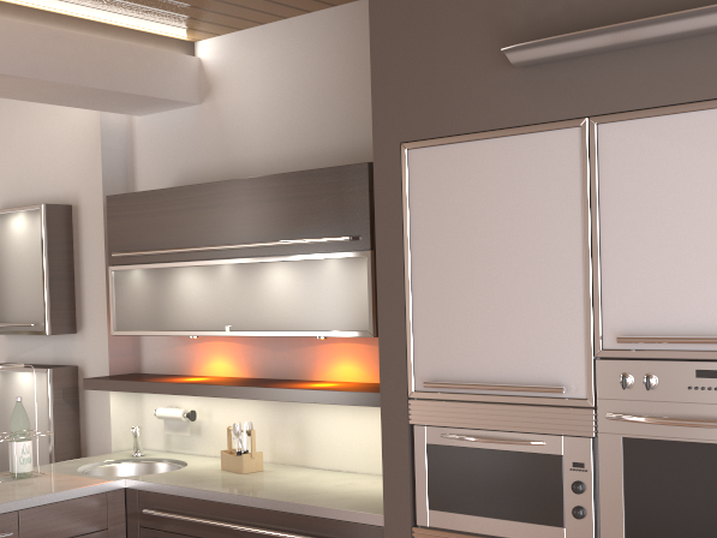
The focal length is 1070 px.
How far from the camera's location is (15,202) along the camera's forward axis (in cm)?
517

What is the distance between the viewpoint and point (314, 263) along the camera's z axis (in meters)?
3.81

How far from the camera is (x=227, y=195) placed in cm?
406

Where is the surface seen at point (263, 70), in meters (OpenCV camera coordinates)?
(-0.39, -0.81, 4.36)

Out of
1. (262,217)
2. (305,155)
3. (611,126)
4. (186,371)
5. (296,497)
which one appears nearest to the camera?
(611,126)

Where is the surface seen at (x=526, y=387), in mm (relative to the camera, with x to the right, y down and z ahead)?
(459, 324, 2937)

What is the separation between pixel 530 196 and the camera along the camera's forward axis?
9.73ft

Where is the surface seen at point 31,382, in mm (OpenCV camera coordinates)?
(-1516, 526, 4843)

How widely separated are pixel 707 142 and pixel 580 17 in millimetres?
484

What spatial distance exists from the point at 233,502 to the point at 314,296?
79 centimetres

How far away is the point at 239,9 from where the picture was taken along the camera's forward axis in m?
4.10

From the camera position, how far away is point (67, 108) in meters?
4.91

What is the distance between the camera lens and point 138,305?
4.38 meters

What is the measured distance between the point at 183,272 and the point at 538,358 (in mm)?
1757

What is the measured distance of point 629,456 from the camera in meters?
2.78

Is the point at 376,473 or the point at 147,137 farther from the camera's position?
the point at 147,137

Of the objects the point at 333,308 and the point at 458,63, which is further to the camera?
the point at 333,308

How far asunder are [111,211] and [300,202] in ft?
3.48

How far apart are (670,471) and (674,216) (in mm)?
640

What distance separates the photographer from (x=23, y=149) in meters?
5.13

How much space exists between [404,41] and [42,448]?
270 cm

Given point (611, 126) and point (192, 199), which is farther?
point (192, 199)

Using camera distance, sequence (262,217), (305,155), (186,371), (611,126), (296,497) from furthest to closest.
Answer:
(186,371), (305,155), (262,217), (296,497), (611,126)
